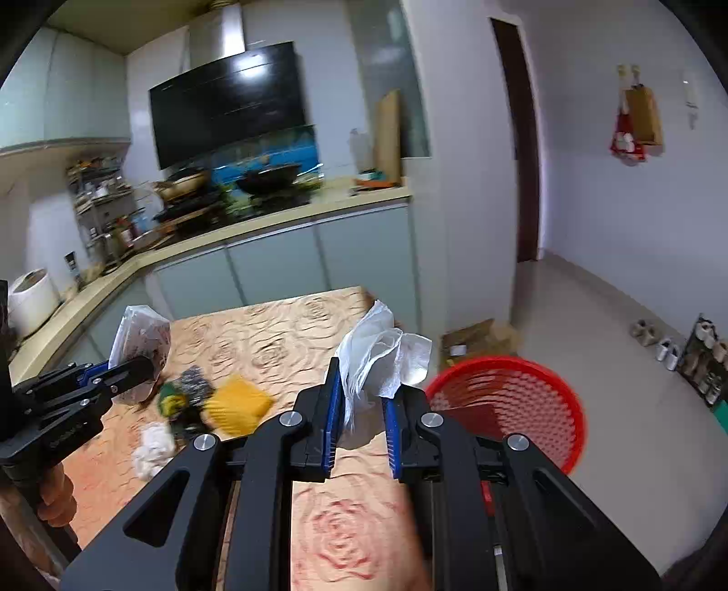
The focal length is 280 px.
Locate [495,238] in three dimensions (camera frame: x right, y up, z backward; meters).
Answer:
(0.478, 0.216, -0.905)

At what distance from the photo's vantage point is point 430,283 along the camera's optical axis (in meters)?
1.098

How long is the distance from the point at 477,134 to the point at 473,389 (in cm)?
77.5

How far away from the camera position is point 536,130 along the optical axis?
5.077 feet

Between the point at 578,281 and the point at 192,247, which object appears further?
the point at 578,281

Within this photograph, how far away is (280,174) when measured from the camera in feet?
3.567

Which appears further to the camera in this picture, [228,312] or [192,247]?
[192,247]

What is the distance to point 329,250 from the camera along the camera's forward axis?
3.576 feet

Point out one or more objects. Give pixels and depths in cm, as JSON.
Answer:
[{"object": "tissue", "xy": [380, 359], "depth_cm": 8.8}, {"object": "red basket", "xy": [509, 404], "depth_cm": 35.4}]

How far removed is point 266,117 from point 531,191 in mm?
1926

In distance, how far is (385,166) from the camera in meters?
1.091

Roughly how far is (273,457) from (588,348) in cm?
160.6

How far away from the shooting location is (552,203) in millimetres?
1767

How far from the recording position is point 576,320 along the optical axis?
1.309 m

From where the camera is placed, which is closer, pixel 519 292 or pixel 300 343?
pixel 300 343

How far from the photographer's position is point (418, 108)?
29.64 inches

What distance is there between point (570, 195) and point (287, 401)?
223.6cm

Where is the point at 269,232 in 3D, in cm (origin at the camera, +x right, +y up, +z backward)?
(-35.3, 25.1, -100.9)
